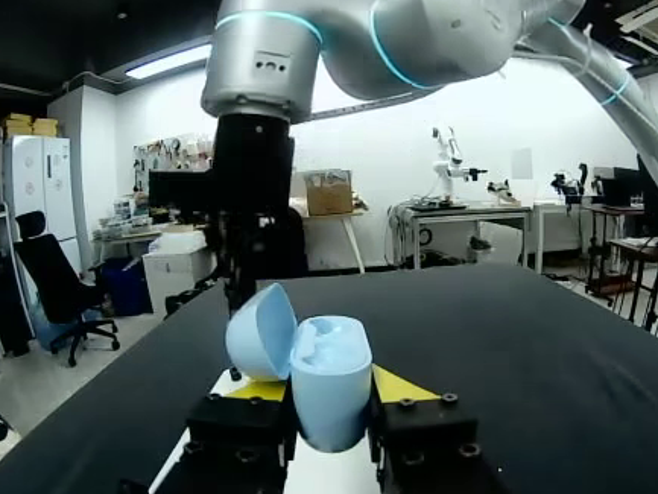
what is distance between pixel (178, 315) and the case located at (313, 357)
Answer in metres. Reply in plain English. The vector from pixel (178, 315) to the case located at (313, 357) has a length of 0.49 m.
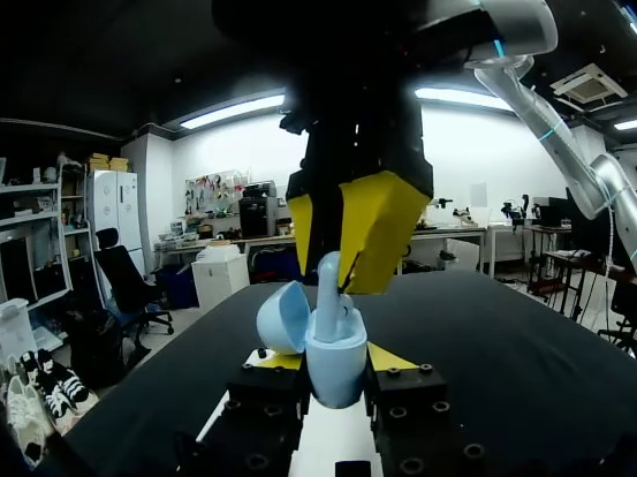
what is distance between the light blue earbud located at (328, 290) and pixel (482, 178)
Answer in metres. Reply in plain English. The vector from the light blue earbud located at (328, 290) to pixel (482, 178) has a length of 3.52 m.
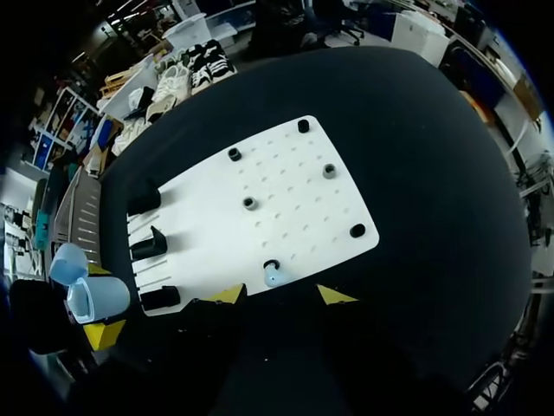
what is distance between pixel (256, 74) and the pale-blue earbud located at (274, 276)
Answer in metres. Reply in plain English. The vector from pixel (256, 74) to the pale-blue earbud located at (274, 276) has a length of 0.30 m.
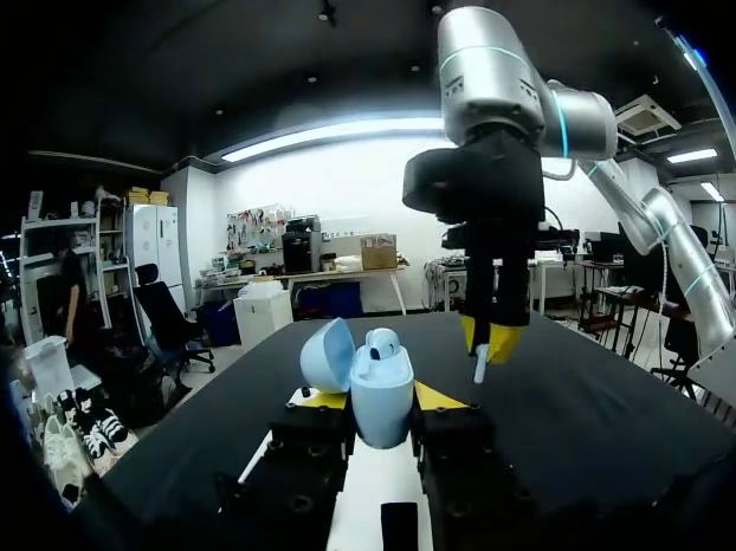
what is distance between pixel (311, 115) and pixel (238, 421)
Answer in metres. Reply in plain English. The vector from pixel (311, 115) to pixel (238, 421) has a length of 3.26 m.
